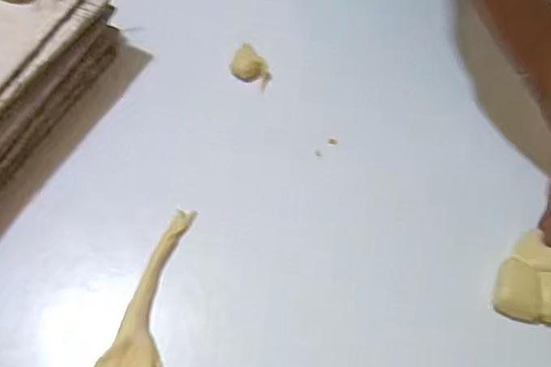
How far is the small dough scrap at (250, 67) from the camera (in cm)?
69.6
